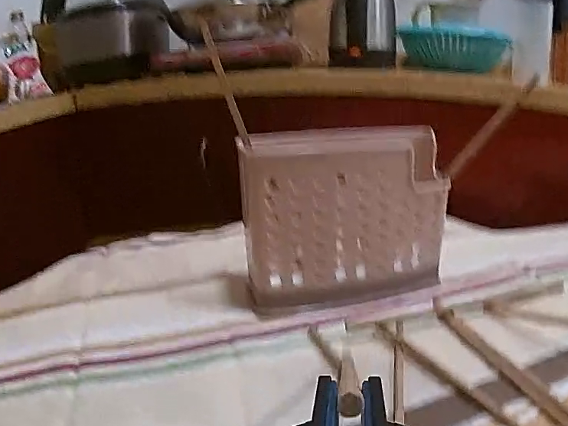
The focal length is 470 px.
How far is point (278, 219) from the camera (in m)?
0.370
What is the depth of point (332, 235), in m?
0.390
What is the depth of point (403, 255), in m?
0.426
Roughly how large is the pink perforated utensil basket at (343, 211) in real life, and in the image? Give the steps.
Actual span ≈ 15.5 cm
Edge pixels: (340, 129), (355, 300)
Span in pixels = √((355 − 340)² + (300 − 129)²) = 172 px
